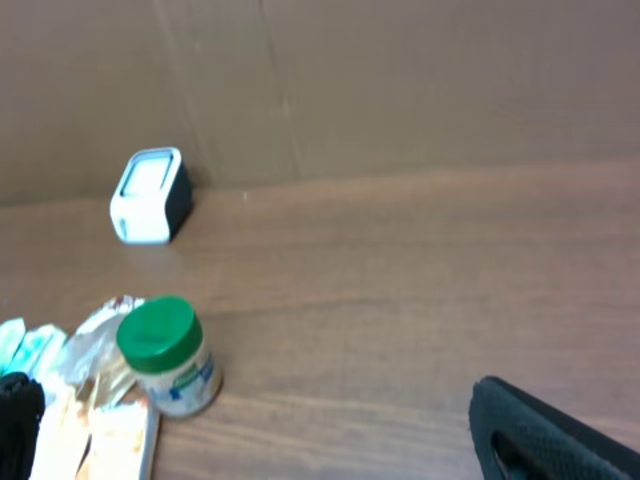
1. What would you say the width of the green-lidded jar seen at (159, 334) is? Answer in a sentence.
I'd say 5.8 centimeters.
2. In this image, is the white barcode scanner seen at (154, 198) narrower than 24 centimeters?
Yes.
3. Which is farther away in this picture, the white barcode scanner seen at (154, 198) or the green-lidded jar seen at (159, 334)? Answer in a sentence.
I'd go with the white barcode scanner.
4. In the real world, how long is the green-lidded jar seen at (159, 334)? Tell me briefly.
Somewhere around 9.9 centimeters.
